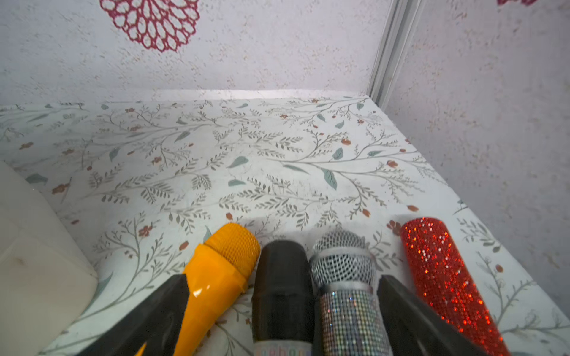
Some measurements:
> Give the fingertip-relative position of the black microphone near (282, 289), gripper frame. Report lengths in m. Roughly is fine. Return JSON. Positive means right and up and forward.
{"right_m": 0.00, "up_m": -0.04, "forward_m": 0.03}
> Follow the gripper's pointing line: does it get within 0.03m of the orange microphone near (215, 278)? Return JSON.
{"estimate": false}
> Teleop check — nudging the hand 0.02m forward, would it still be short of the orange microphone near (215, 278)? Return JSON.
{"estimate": true}
